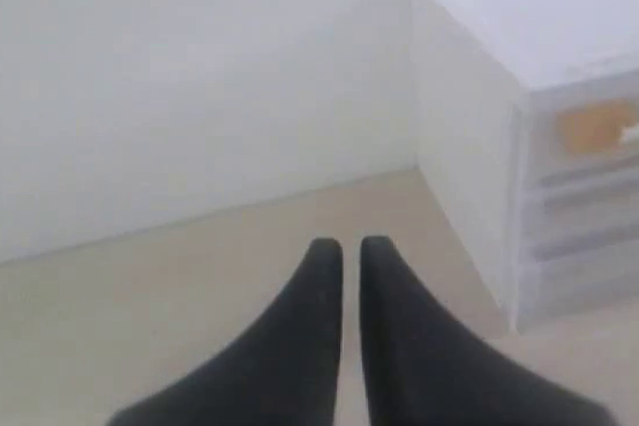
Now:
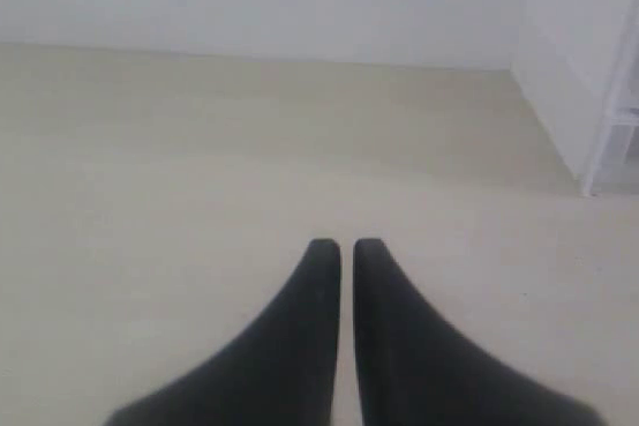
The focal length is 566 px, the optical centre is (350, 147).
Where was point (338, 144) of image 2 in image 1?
hidden
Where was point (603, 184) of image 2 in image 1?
[526, 316]
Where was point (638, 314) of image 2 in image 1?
out of view
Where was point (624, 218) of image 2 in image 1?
[551, 355]
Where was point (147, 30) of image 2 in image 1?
[47, 233]
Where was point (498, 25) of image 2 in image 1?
[397, 136]
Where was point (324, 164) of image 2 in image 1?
hidden
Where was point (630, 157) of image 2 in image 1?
[543, 290]
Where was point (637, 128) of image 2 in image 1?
[542, 271]
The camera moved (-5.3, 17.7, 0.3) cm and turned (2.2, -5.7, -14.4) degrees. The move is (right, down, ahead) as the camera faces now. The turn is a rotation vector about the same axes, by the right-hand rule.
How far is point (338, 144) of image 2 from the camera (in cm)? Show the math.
Same point in image 1: hidden, so can't triangulate
Depth ≈ 52.2 cm
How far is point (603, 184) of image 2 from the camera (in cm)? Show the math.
Same point in image 1: (526, 316)
Lens distortion: small
Without the rotation = (526, 316) rotated by (-2.2, 5.7, 14.4) degrees = (539, 394)
Shift in y = 394 - 184 = 210 px
Pixels from centre = 394 - 147 = 247 px
Depth = (focal length · move down - pixels from centre · move ahead) / shift = (566 · 17.7 - 247 · 0.3) / 210 = (10018.2 - 74.1) / 210 = 9944.1 / 210 = 47.4 cm
